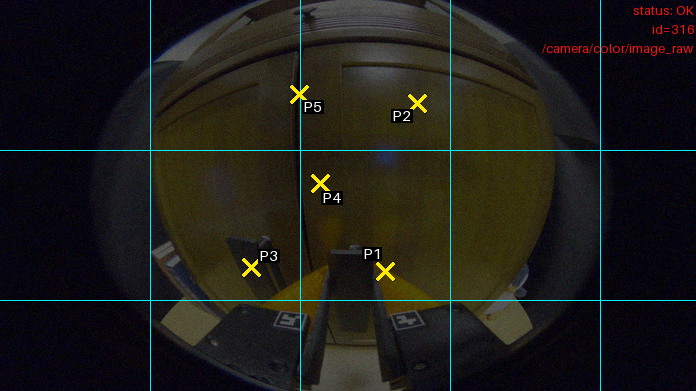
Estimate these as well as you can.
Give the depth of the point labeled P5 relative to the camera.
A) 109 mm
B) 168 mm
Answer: A
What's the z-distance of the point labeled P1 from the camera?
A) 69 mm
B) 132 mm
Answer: B
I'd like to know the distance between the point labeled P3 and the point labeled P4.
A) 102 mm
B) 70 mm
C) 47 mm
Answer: A
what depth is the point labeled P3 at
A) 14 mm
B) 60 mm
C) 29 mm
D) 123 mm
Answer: D
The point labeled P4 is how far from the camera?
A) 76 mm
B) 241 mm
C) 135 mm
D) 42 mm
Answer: C
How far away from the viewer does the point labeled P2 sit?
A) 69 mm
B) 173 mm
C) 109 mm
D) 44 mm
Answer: C
